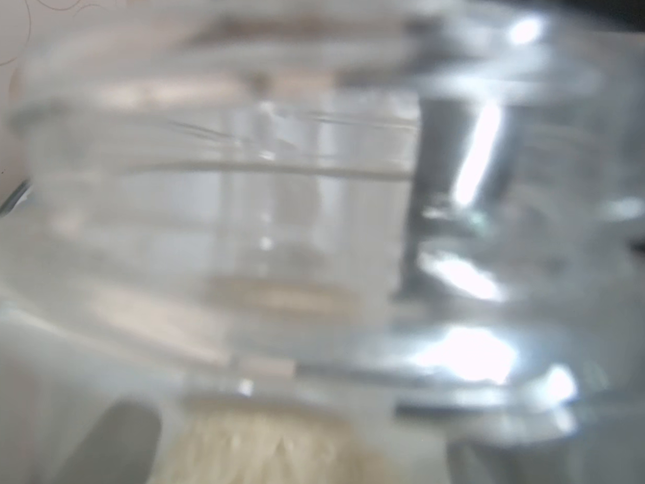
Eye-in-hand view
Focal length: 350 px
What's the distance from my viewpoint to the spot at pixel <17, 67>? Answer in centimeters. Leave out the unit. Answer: 40.0
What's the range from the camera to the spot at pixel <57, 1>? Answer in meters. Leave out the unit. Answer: 0.419
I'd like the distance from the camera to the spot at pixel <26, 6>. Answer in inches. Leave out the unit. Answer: 15.2
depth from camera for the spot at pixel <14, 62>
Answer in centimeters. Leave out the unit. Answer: 39.3
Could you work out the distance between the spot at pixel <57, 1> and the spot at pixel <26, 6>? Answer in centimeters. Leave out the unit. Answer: 4.5
